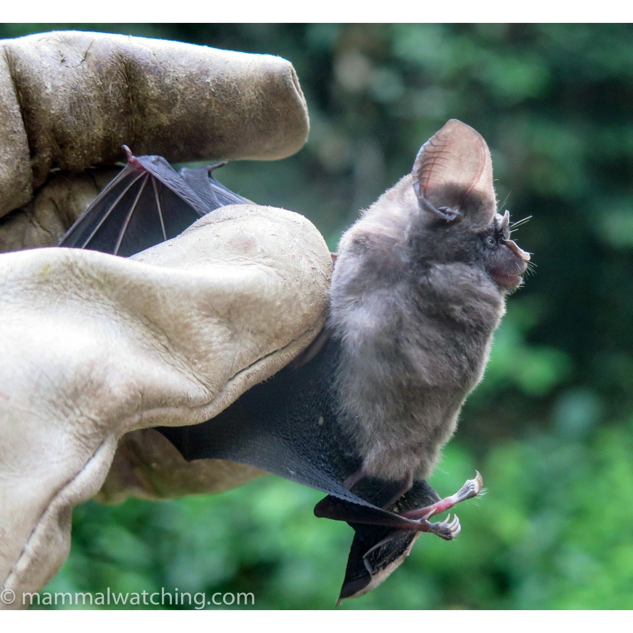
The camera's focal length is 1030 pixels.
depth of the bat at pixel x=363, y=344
245 mm
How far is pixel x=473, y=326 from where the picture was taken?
248 mm
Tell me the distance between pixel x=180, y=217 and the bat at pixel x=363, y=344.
69 mm
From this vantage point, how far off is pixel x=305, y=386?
261 mm
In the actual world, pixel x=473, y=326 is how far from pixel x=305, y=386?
45 mm
